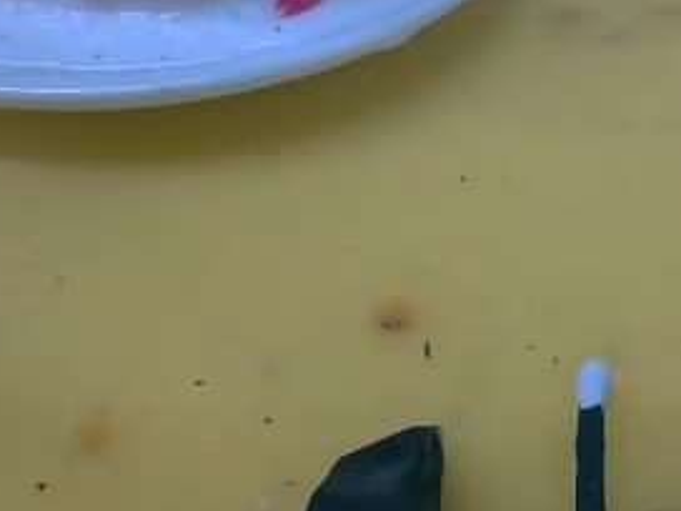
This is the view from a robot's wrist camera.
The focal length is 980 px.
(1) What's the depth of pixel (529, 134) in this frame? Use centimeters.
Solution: 14.8 centimeters, roughly.
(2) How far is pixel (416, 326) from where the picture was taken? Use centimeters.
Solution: About 12.0 centimeters from the camera.
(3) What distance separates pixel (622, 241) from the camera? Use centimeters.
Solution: 12.8 centimeters from the camera.
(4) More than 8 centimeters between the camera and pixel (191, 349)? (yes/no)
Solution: Yes
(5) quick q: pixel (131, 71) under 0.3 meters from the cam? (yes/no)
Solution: Yes
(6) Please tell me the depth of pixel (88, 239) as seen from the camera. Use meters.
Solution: It's about 0.139 meters away.
